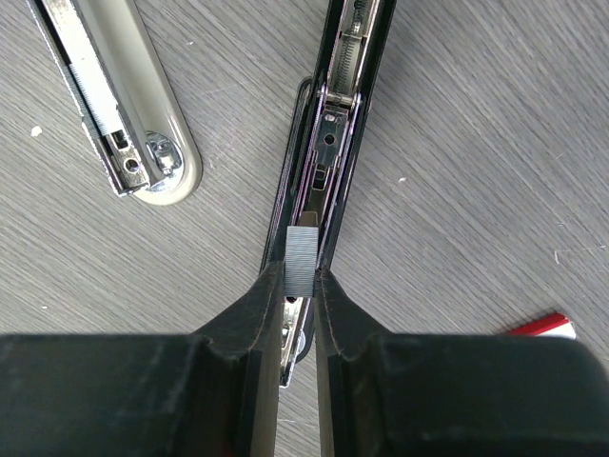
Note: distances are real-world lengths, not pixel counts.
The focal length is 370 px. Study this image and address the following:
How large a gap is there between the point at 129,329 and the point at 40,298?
51mm

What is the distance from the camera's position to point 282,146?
0.573ft

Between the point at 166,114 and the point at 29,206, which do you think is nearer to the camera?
the point at 166,114

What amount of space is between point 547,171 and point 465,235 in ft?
0.159

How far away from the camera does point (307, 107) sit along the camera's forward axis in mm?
158

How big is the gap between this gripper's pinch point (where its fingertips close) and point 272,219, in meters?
0.043

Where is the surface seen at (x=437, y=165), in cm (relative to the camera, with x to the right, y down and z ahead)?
(6.3, -3.0, 17.8)

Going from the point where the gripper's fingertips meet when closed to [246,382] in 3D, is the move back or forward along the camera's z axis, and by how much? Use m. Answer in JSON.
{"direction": "back", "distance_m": 0.096}

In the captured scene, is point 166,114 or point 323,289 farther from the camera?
point 166,114

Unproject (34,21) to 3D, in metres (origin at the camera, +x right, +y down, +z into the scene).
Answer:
(-0.115, -0.087, 0.156)

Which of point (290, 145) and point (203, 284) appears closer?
point (290, 145)

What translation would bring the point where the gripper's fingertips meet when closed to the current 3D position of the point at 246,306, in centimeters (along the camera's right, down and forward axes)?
(-1.3, 0.3, -5.1)

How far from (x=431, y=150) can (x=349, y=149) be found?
4.7cm

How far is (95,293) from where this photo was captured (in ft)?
0.663

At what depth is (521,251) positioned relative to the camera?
0.638ft

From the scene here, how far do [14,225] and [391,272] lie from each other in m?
0.196

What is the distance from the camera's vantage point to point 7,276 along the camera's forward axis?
19.8cm

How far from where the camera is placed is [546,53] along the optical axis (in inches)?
6.35

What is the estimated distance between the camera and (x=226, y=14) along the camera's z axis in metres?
0.155

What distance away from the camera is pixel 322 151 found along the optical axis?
0.493ft

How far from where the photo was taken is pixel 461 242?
0.631 ft

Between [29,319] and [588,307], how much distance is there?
0.315 metres

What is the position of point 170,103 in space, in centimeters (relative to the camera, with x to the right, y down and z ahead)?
(-5.9, -5.5, 16.2)

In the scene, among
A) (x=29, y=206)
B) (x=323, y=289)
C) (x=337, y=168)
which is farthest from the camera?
(x=29, y=206)

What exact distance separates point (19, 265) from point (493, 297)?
256 mm

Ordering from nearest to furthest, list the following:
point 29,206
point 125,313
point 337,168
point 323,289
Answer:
point 323,289, point 337,168, point 29,206, point 125,313

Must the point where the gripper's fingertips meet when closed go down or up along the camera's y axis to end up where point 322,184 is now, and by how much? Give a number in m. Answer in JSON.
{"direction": "up", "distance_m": 0.036}
